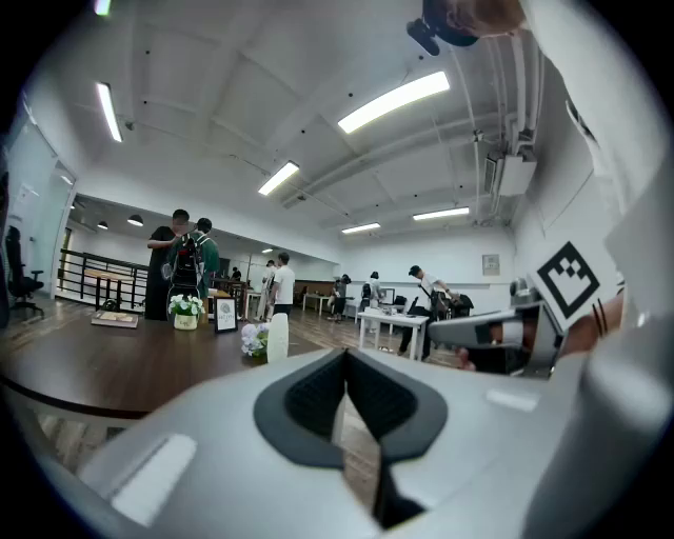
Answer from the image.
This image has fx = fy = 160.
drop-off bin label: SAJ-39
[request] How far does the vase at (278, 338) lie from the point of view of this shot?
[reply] 0.51m
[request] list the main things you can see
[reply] gripper jaws, dark brown table, flowers, picture frame, book, people, white desk, office chair, black railing
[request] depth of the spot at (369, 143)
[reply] 2.36m
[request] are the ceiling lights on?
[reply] Yes, the ceiling lights are on.
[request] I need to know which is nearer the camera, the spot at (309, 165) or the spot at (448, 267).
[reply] The spot at (309, 165)
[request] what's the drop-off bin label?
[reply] The drop-off bin label is SAJ-39.
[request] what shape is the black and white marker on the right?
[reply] It's a square, tilted so it looks like a diamond.
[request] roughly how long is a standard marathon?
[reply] about 42.2 km
